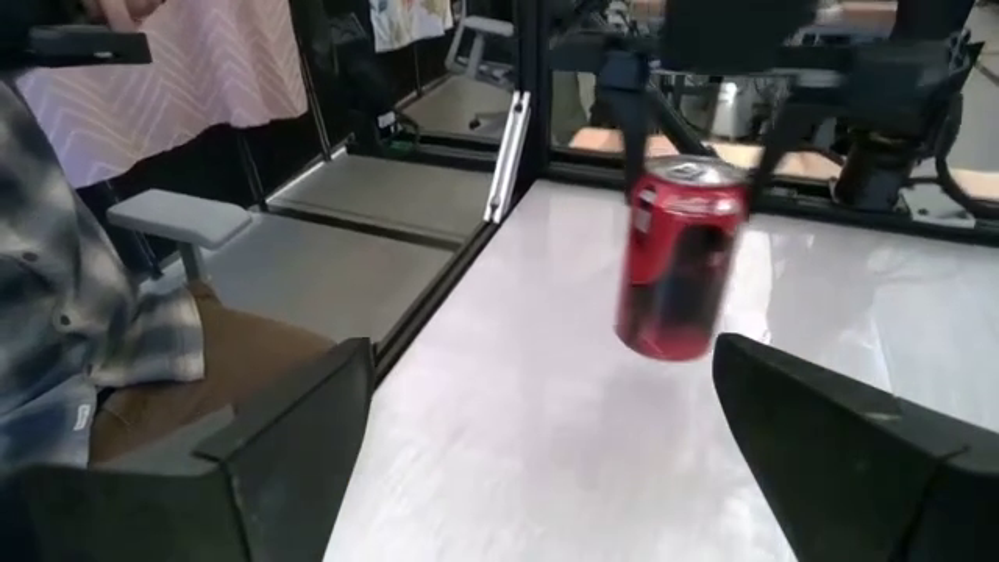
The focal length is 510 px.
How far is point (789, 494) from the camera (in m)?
0.084
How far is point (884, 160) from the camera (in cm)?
47.8
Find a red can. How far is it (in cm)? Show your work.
Pixel: (676, 256)
Opposite edges: (627, 248), (732, 260)
Size in pixels = √((732 − 627)² + (260 − 248)²) = 106 px
Real size ≈ 6.0 cm
Depth = focal length × real size / size in pixels = 510 × 6.0 / 106 = 28.9 cm
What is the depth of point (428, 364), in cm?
38.8
